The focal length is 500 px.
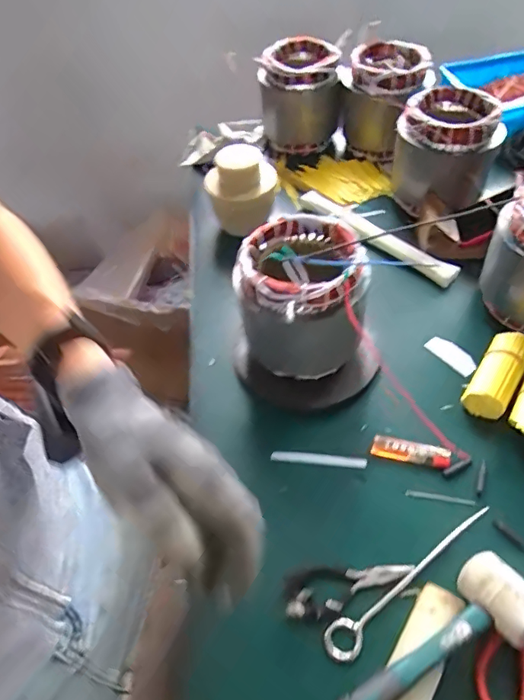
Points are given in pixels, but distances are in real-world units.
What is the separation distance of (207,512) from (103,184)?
75.82 inches

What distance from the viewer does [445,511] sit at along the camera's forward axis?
1.856 feet

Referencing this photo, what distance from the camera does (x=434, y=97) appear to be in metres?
0.78

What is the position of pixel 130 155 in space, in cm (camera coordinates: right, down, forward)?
(-49.6, -73.2, 188.8)

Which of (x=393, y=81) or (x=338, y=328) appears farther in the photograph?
(x=393, y=81)

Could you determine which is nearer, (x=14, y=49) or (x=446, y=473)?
(x=446, y=473)

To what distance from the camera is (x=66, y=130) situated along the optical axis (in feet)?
6.40

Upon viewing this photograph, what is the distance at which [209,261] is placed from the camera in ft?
2.68

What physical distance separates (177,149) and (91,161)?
15.56 inches

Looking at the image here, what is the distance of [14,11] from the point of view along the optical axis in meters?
1.88

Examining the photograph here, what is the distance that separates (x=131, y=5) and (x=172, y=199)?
2.159ft

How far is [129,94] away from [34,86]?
0.41 m

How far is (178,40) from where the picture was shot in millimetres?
1662

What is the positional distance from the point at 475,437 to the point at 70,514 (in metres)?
0.46

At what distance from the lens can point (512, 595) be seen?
1.449 ft

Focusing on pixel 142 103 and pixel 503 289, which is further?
pixel 142 103

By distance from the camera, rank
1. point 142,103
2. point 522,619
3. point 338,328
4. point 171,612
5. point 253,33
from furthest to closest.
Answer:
point 142,103 > point 253,33 > point 171,612 > point 338,328 > point 522,619

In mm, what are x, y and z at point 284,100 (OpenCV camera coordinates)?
(39, -434, 871)

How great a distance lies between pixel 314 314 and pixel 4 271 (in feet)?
1.01

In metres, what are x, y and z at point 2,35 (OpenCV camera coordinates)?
(-0.986, -1.194, 1.901)

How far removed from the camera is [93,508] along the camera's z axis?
48.3 cm

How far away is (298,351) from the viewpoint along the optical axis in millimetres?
685

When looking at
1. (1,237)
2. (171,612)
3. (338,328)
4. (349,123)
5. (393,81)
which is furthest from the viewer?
(171,612)
